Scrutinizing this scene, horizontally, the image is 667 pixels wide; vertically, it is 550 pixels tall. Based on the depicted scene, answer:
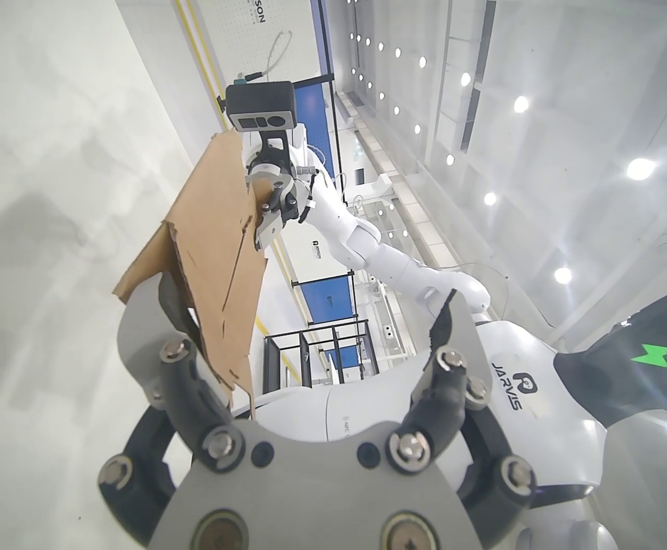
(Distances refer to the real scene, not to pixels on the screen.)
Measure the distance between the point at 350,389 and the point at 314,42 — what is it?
2.93 meters

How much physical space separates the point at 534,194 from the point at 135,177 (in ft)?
14.88

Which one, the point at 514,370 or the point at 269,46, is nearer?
the point at 514,370

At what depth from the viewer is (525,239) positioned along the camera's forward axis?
142.83 inches

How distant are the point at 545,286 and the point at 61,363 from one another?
4788 mm

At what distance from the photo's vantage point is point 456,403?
0.07 meters

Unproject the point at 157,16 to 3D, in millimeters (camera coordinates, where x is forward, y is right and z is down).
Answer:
(1579, -1145, -1873)

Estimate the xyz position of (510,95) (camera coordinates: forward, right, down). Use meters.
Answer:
(3.244, 2.679, -2.572)

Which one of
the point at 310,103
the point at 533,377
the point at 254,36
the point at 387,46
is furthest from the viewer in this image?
the point at 387,46

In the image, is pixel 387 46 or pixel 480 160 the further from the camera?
pixel 387 46

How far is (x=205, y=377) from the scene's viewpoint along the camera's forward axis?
0.08 m

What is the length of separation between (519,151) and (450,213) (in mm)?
1688

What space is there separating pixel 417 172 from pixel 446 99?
1579mm

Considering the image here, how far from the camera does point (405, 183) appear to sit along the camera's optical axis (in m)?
6.08

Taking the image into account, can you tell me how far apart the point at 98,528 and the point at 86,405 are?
4.53 inches

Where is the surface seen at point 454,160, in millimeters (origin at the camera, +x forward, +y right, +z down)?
(4596, 2566, -2245)

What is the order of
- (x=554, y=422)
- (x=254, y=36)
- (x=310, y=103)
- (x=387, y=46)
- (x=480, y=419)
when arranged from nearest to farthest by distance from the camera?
(x=480, y=419) → (x=554, y=422) → (x=254, y=36) → (x=310, y=103) → (x=387, y=46)

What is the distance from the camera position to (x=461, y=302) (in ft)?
0.35

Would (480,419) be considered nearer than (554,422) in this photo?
Yes

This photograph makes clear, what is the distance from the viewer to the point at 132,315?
8.9 cm

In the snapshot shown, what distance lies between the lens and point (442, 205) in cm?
510.0

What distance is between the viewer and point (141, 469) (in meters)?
0.06

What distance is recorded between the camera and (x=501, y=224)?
3.98 meters
